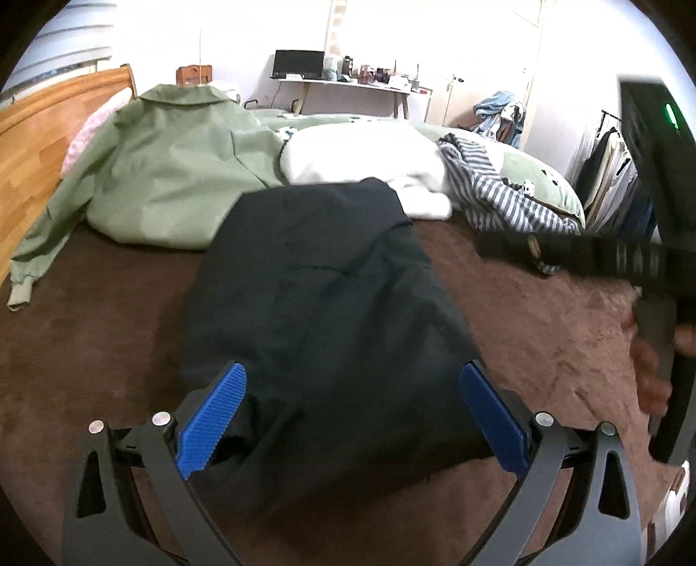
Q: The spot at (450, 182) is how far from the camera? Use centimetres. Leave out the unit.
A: 57.1
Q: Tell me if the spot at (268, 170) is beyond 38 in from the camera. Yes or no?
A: No
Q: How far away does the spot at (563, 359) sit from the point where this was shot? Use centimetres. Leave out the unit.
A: 31.9
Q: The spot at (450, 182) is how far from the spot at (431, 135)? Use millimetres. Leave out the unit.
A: 230
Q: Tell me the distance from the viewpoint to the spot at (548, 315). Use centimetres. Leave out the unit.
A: 39.0
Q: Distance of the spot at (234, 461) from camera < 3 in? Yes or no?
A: No
